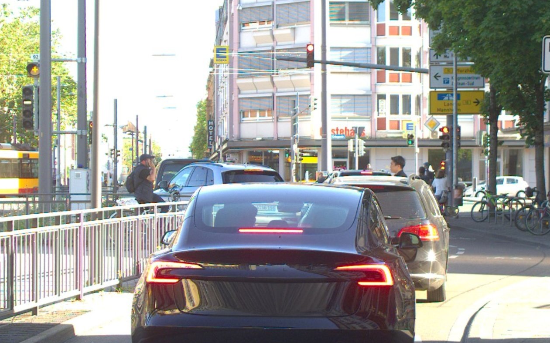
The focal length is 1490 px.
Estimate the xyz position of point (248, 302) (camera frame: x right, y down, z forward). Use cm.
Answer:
(-16, 79, 902)

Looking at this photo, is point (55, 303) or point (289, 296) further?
point (55, 303)

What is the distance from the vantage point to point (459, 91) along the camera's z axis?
5284 cm

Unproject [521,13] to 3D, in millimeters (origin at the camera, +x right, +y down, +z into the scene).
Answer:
(5174, -3300, 31570)

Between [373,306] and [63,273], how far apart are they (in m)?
6.08

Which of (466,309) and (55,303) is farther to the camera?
(466,309)

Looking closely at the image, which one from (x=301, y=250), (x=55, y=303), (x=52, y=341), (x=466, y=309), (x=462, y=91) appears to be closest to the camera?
(x=301, y=250)

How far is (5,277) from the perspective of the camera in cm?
1290

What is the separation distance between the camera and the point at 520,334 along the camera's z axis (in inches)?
552

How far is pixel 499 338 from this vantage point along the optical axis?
44.6ft

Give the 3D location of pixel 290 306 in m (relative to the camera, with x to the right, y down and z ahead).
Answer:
(0.09, 0.81, 8.98)

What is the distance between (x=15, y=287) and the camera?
43.1 feet

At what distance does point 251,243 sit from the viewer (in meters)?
9.05

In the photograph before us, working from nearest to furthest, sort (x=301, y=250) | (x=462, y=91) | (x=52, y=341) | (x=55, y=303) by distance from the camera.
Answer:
(x=301, y=250), (x=52, y=341), (x=55, y=303), (x=462, y=91)

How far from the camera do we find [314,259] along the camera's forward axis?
29.4ft

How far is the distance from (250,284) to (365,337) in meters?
0.76

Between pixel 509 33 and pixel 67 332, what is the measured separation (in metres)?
20.4

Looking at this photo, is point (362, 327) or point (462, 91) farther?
point (462, 91)

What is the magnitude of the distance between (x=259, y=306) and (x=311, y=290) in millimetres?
340

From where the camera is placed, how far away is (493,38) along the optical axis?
111ft

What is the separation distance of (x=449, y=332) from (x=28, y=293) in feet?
13.0

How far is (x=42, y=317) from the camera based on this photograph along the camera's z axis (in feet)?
45.9

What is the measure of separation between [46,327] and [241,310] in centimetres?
455
